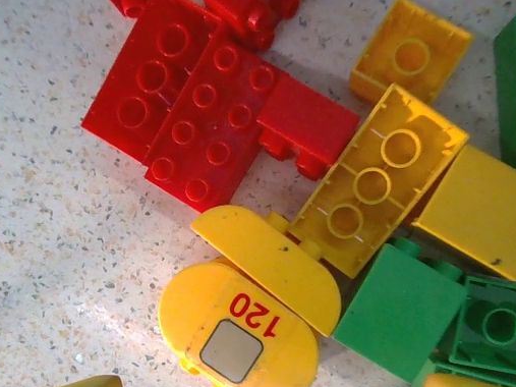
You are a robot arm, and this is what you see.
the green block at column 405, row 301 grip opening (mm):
32
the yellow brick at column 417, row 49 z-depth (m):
0.14
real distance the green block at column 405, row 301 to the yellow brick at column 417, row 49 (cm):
9
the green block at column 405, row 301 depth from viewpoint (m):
0.14
